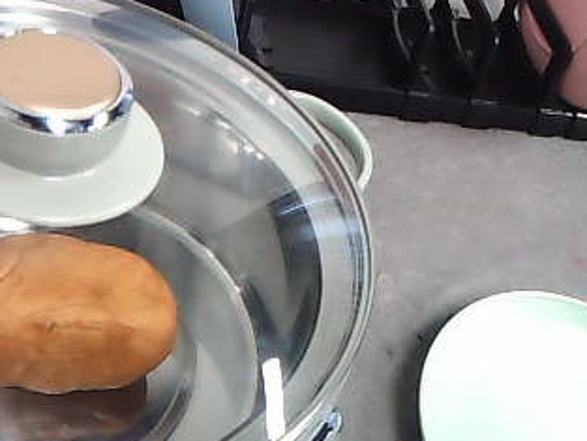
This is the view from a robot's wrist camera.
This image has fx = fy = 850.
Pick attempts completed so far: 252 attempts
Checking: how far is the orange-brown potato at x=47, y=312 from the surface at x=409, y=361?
Approximately 21.8cm.
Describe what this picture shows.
A pot with a clear lid and an orange-brown, potato-like item sits on a grey surface, with a pale green round dish and a black rack nearby.
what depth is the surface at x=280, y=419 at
Roughly 29.0cm.
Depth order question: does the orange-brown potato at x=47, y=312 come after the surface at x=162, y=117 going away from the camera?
No
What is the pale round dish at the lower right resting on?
It is resting on the grey surface.
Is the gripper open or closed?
Can't tell; no gripper is clearly visible.
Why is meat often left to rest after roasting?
Resting helps the meat hold on to its juices when it is cut.
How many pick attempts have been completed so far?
So far, 252 attempts have been completed.
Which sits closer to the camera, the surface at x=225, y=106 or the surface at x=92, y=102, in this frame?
It looks like the surface at x=92, y=102 is nearer.
